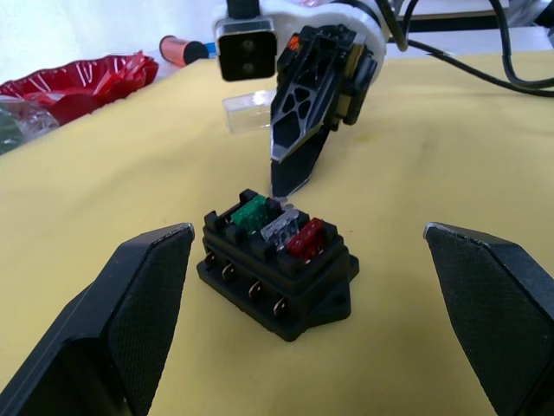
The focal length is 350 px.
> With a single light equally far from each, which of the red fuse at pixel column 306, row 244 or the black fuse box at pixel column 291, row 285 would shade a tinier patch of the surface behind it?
the red fuse
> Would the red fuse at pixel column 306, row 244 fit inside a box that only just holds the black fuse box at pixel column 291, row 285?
yes
